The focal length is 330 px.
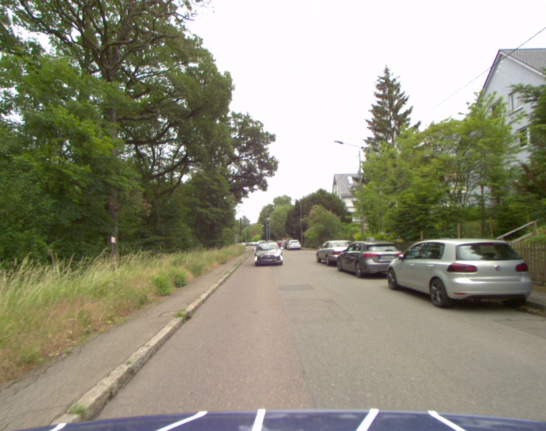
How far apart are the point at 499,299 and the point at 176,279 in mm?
8905

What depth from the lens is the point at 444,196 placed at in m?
16.1

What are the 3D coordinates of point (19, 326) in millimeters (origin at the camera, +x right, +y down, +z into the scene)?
(-3847, 1685, 4801)

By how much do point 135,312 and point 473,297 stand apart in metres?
7.05

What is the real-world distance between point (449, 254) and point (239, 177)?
40.7 m

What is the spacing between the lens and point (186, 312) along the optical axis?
715 centimetres

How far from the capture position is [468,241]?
15852 mm

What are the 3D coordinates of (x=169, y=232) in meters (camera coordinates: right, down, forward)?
(-8.18, 1.39, 26.06)

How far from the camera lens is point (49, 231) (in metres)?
12.5

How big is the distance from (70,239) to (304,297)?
10.7 metres

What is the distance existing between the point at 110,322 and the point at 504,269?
7.59 meters

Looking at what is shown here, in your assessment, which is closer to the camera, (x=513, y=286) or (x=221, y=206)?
(x=513, y=286)

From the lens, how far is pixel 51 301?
5.40m

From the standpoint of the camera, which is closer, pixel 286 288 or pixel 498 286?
pixel 498 286

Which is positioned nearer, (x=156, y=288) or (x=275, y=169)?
(x=156, y=288)

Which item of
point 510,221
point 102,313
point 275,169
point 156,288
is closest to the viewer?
point 102,313

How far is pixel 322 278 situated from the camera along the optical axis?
1434cm

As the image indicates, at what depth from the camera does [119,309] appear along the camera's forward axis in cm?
676

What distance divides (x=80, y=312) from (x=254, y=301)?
4462mm

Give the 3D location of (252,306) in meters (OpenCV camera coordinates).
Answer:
(-0.52, 2.30, 8.21)

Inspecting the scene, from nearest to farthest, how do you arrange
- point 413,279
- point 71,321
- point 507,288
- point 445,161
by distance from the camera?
point 71,321 → point 507,288 → point 413,279 → point 445,161

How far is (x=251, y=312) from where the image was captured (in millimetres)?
7508

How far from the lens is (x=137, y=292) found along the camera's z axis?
790 centimetres
